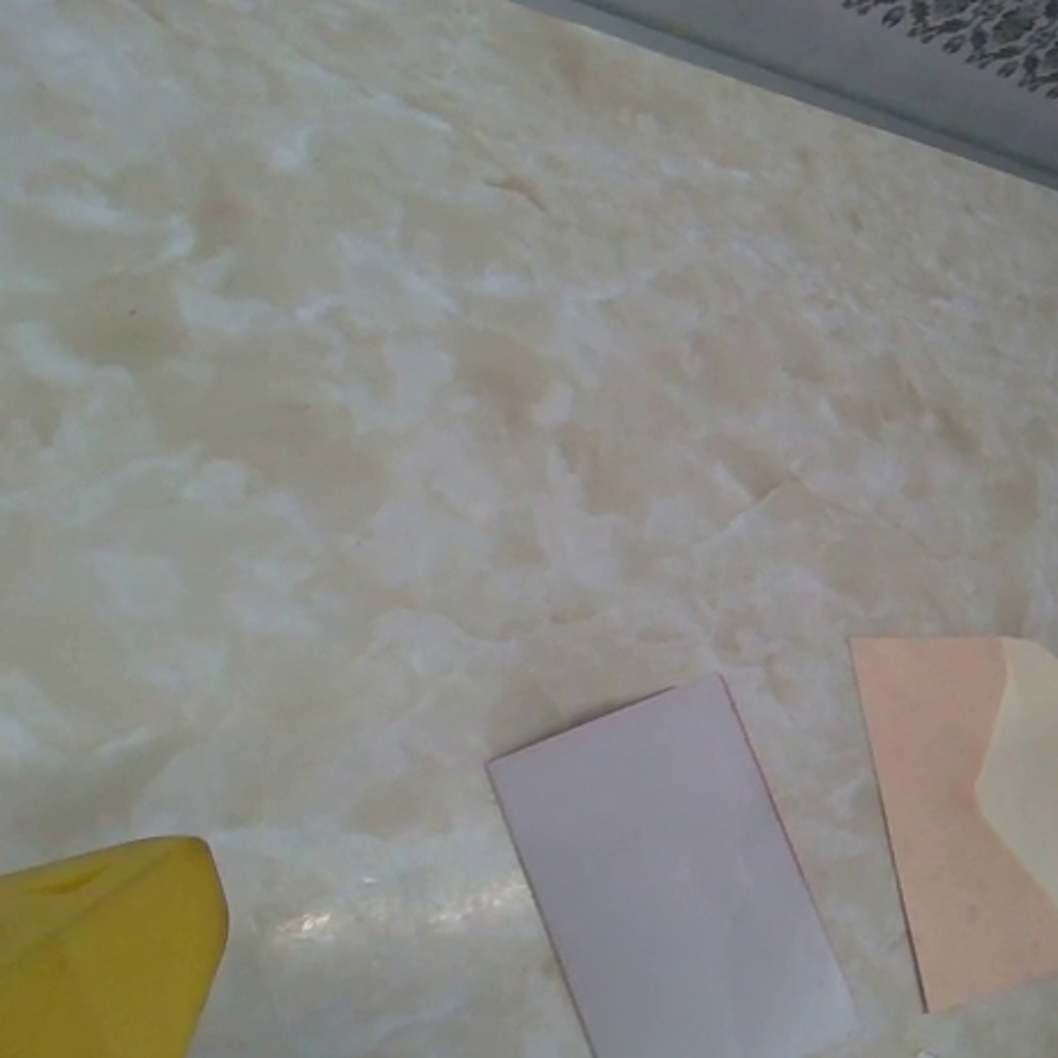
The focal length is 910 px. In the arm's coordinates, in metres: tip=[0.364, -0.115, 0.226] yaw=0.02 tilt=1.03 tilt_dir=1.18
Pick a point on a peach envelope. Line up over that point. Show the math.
Peach envelope: pixel (983, 807)
Where the gripper would land: (257, 951)
Error right in the image ≈ 0.311 m
Error up in the image ≈ 0.073 m
Image right, in the arm's axes = (cos(yaw), sin(yaw)) = (cos(0.02), sin(0.02)) = (1.000, 0.020)
Image up, in the arm's axes = (-sin(yaw), cos(yaw)) = (-0.020, 1.000)
Move = error right × image right + error up × image up = 0.311 × (1.000, 0.020) + 0.073 × (-0.020, 1.000) = (0.310, 0.079) m
Target = tip + move = (0.364, -0.115) + (0.310, 0.079) = (0.674, -0.036) m
Distance to move = √(0.310² + 0.079²) = 0.320 m
Lined up before moving (within 0.02 m)? 0.320 ≥ 0.02, so no
